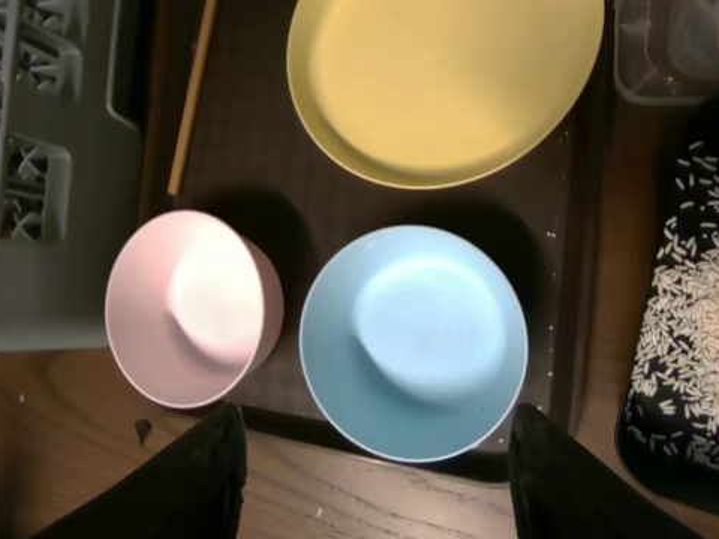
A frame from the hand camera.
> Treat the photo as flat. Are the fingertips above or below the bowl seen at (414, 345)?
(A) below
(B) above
A
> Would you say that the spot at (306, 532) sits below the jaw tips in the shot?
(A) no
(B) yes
B
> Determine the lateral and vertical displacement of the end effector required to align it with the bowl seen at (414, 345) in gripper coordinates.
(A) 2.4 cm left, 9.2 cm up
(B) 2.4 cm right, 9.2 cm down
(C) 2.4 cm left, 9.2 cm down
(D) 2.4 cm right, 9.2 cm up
B
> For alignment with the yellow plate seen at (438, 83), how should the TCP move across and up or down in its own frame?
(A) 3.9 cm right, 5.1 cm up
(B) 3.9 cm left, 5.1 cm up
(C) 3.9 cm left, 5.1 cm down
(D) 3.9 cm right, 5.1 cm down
A
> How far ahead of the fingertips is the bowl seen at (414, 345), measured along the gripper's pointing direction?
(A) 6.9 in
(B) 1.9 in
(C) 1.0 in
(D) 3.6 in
A
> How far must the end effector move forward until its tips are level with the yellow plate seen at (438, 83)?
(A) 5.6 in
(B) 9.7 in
B
